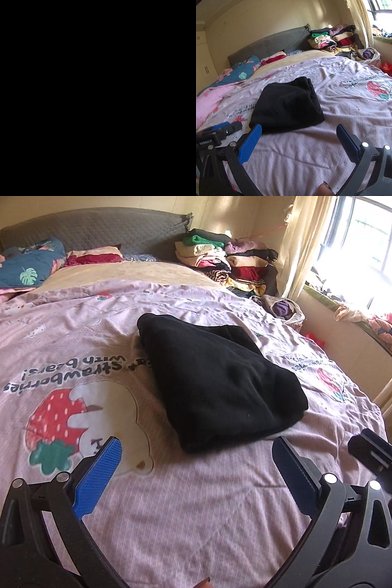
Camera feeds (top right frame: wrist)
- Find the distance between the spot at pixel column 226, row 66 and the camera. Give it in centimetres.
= 203.0
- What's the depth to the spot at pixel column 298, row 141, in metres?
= 0.189
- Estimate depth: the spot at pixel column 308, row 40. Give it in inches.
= 67.6
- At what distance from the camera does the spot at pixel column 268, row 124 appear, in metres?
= 0.214
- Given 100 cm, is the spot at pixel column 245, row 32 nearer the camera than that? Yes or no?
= no
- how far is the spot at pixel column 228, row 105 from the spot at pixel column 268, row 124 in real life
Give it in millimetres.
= 457
